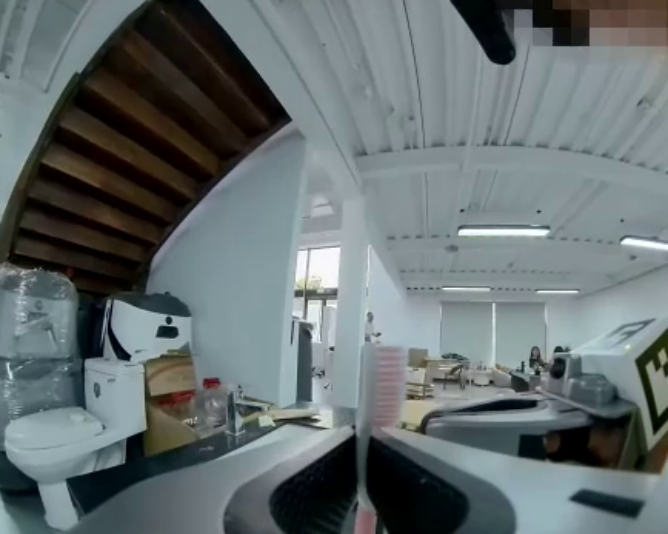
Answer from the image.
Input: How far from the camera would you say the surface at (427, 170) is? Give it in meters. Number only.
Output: 2.04
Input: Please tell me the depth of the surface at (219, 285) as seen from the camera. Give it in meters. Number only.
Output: 1.69
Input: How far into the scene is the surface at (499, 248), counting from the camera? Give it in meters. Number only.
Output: 3.25
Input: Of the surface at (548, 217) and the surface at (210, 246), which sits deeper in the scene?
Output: surface at (548, 217)
